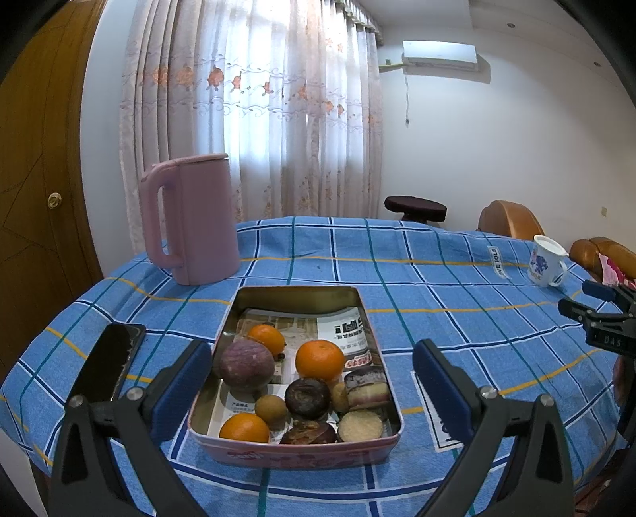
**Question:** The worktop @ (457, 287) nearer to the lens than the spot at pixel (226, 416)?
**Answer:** no

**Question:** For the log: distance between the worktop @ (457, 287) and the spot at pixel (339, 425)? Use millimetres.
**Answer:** Straight line: 342 millimetres.

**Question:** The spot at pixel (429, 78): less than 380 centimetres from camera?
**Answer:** yes

